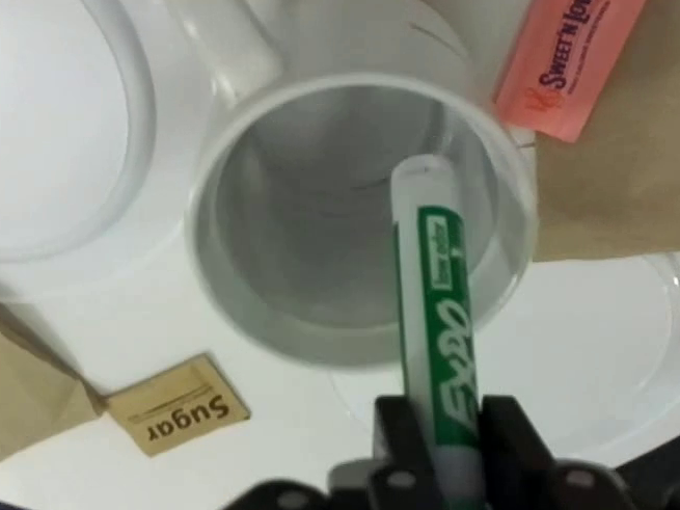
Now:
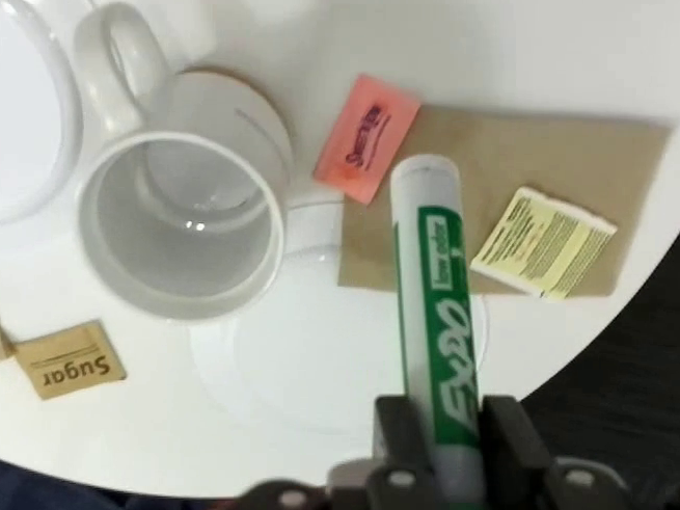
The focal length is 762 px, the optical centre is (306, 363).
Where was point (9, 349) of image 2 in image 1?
[100, 404]
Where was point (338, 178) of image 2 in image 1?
[529, 111]
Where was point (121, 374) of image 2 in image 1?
[244, 413]
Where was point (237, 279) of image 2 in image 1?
hidden
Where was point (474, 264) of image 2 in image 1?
out of view
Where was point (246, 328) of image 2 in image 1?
hidden
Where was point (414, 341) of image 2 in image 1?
moved
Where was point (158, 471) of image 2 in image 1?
out of view
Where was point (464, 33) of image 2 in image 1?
out of view
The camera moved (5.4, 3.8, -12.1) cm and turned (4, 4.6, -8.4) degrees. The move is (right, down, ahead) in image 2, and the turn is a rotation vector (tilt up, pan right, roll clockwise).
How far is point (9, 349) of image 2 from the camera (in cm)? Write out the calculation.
In image 1: (100, 404)
Lens distortion: small
With the camera's turn undone = (100, 404) rotated by (-4, -4.6, 8.4) degrees = (24, 423)
Parallax in y = 423 − 349 = 74 px
Pixels from centre = 423 − 363 = 60 px
Depth = (focal length × move down − pixels from centre × move ahead) ÷ parallax = (762 × 3.8 − 60 × (-12.1)) ÷ 74 = (2895.6 − (-726)) ÷ 74 = 3621.6 ÷ 74 = 48.9 cm
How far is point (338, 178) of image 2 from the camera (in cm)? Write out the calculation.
In image 1: (529, 111)
Lens distortion: small
With the camera's turn undone = (529, 111) rotated by (-4, -4.6, 8.4) degrees = (490, 202)
Parallax in x = 490 − 338 = 152 px
Pixels from centre = 490 − 306 = 184 px
Depth = (focal length × move right − pixels from centre × move ahead) ÷ parallax = (762 × 5.4 − 184 × (-12.1)) ÷ 152 = (4114.8 − (-2226.4)) ÷ 152 = 6341.2 ÷ 152 = 41.7 cm
